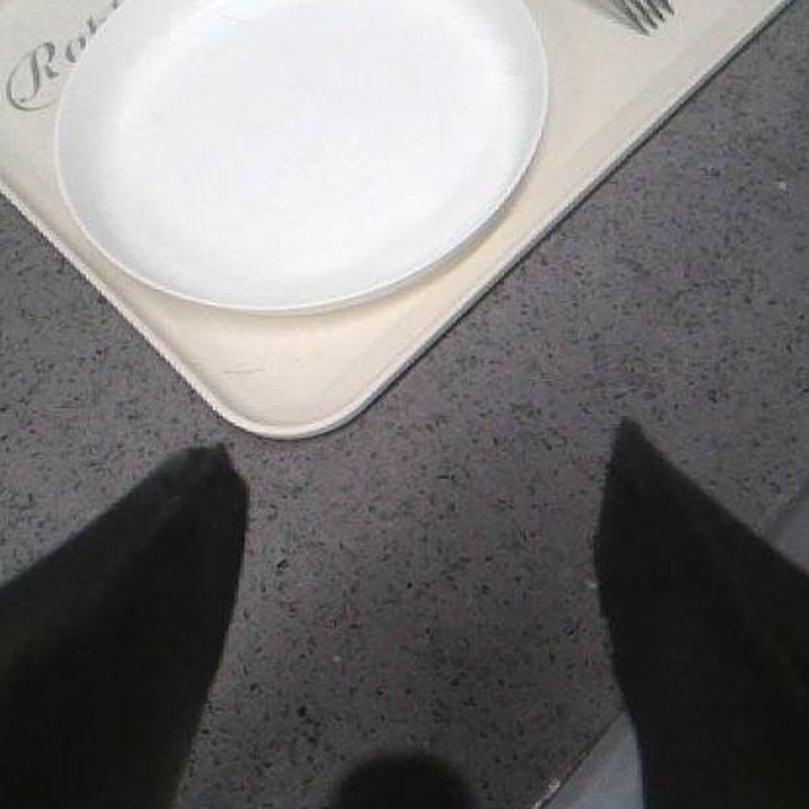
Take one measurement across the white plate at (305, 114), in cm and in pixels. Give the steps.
Physical size ≈ 18.2 cm
Edges: (59, 116), (544, 116)
Size in the image = 544 - 59 = 485 px
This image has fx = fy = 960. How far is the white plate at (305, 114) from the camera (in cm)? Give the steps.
Distance = focal length * physical size / size in the image = 960 * 18.2 / 485 = 36.0 cm
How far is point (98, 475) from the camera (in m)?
0.312
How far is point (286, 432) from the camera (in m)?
0.305
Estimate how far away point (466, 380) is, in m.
0.313
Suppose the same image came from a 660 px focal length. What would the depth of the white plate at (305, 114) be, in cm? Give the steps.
Distance = focal length * physical size / size in the image = 660 * 18.2 / 485 = 24.8 cm
